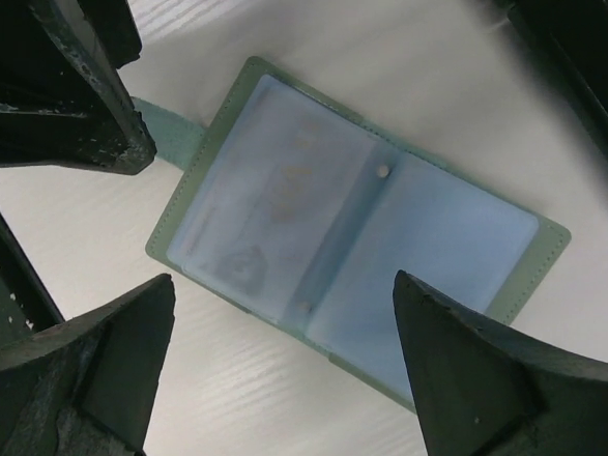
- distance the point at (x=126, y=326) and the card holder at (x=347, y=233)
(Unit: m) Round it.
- 0.11 m.
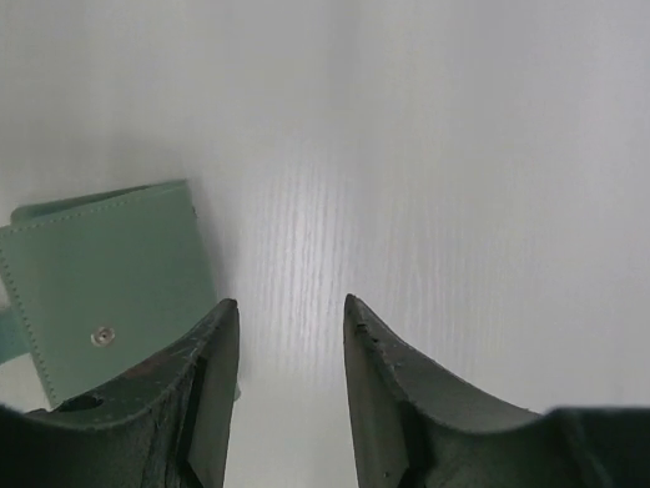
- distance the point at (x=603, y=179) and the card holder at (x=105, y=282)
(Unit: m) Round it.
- 0.27 m.
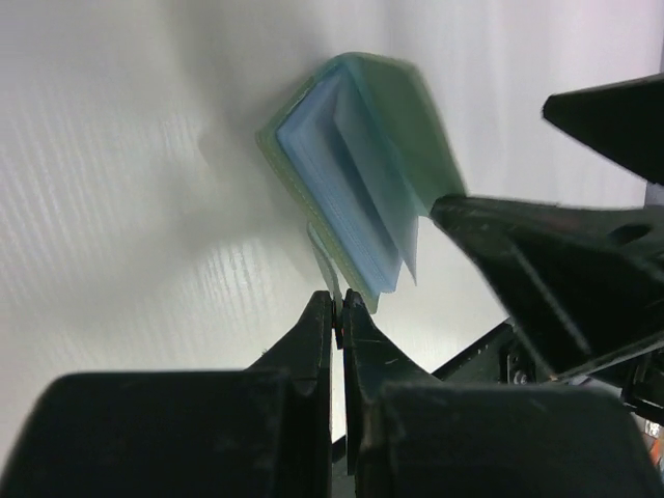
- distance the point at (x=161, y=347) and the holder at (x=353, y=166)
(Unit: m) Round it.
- 0.11 m.
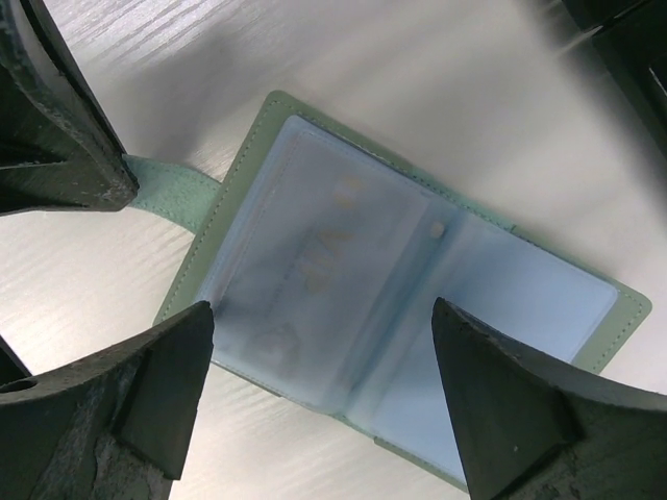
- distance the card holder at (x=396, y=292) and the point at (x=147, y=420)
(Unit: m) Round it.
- 0.09 m.
